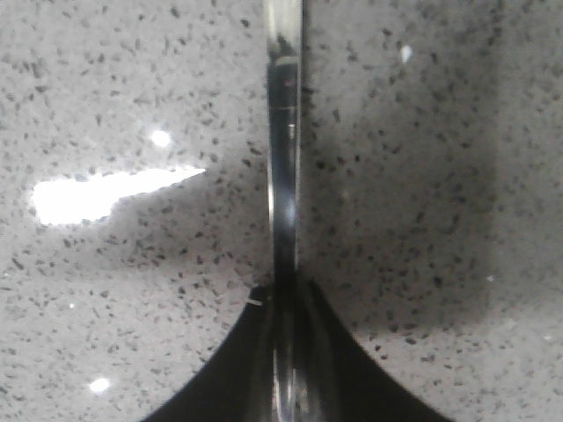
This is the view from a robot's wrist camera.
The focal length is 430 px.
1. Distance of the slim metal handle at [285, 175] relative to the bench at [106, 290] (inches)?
2.4 in
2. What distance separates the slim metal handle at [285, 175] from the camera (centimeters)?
11.2 cm
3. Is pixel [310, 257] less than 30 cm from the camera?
yes
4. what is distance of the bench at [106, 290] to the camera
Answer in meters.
0.124 m
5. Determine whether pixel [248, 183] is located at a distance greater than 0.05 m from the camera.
yes
